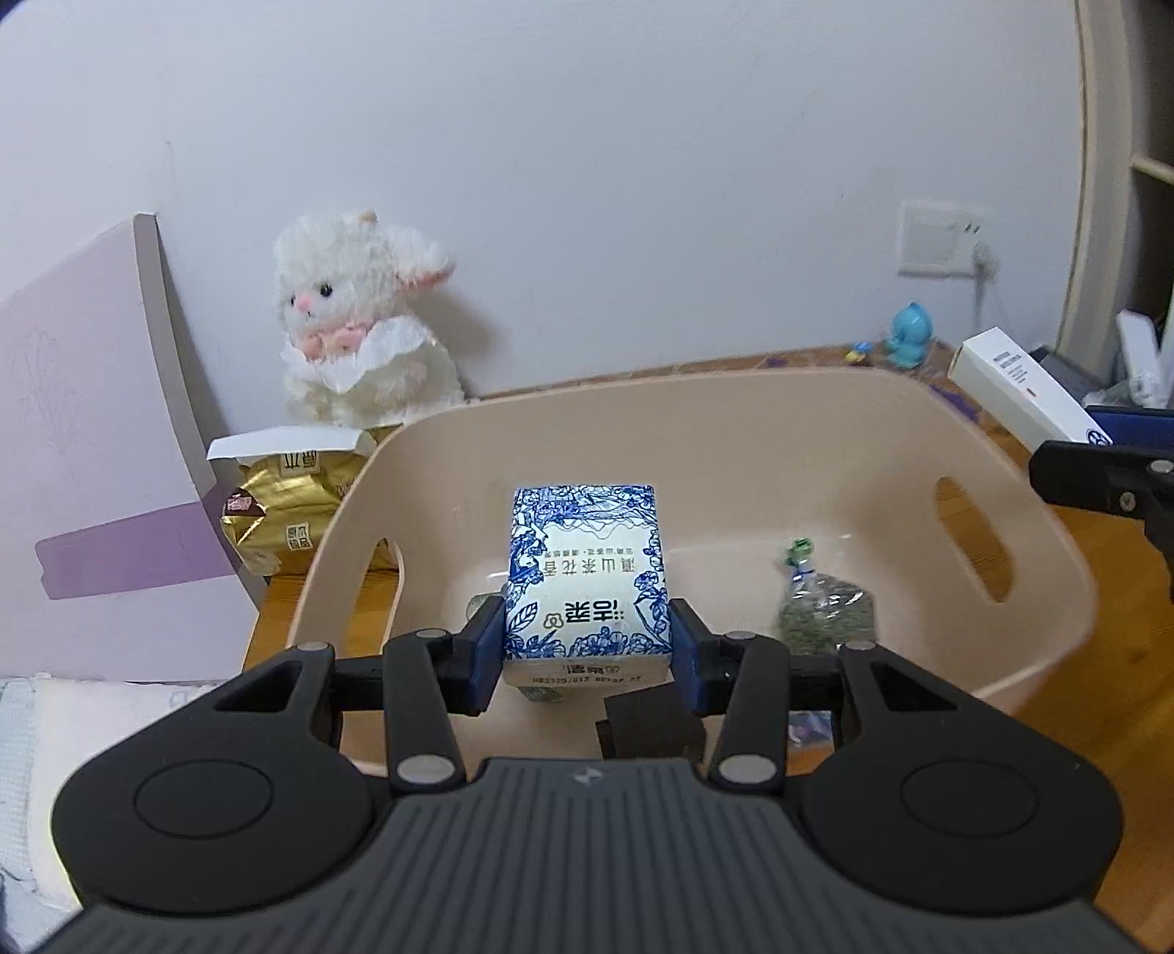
estimated width of the blue-and-white patterned box at pixel 585,591: 45 millimeters
far object the white plush lamb at pixel 365,362 vs the beige plastic basket at pixel 752,461: The white plush lamb
the blue-and-white patterned box at pixel 585,591 observed depth: 150 millimeters
